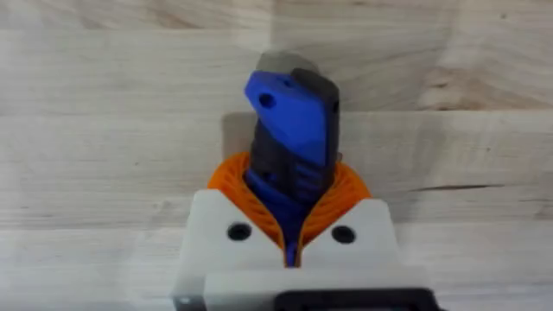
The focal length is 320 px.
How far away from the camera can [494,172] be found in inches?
8.36

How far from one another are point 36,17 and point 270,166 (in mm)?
130

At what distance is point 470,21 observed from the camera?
15.6 cm

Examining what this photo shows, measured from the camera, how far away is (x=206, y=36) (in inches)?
6.12

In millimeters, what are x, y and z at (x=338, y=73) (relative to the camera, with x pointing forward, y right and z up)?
(168, 31, 41)

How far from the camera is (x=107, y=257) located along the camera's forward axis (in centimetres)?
24.5

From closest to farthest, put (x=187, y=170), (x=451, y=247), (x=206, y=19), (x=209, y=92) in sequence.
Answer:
(x=206, y=19)
(x=209, y=92)
(x=187, y=170)
(x=451, y=247)

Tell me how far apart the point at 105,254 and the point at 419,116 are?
0.804ft

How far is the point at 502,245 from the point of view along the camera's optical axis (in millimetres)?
257

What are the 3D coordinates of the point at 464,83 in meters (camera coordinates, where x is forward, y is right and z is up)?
(0.175, 0.102, 0.038)

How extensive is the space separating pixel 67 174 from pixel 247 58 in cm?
13.9

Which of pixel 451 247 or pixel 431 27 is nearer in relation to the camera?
pixel 431 27

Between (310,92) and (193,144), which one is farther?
(193,144)

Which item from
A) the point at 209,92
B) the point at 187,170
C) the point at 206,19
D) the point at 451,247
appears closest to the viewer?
the point at 206,19

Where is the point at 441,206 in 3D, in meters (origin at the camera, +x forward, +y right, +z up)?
(0.229, 0.117, -0.041)

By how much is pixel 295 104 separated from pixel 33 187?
18.1 cm

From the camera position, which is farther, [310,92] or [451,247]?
[451,247]

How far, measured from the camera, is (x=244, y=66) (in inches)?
6.49

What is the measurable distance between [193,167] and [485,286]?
0.923ft

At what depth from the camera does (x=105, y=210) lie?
0.714 ft

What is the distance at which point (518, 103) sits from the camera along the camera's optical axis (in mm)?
184

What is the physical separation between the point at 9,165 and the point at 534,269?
1.341 ft

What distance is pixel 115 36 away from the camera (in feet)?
0.504
